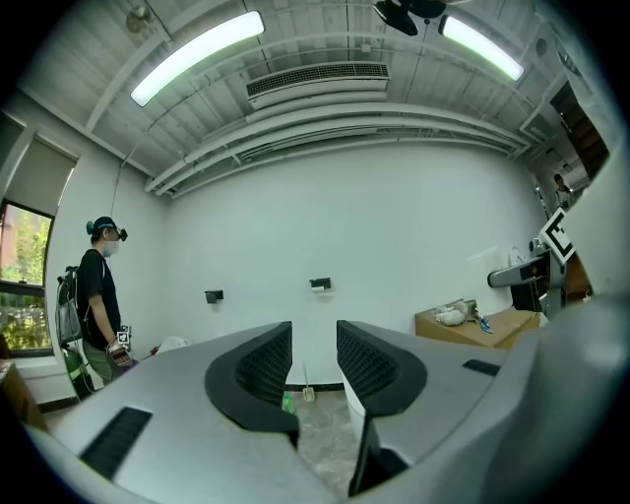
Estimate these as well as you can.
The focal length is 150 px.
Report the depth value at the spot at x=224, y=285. The camera sees the spot at x=224, y=285 at a depth of 1.46 m.
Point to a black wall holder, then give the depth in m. x=320, y=284, 1.32 m
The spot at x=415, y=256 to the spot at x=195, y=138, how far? distance from the spot at x=415, y=256 to the spot at x=195, y=138 is roughly 2.91 m
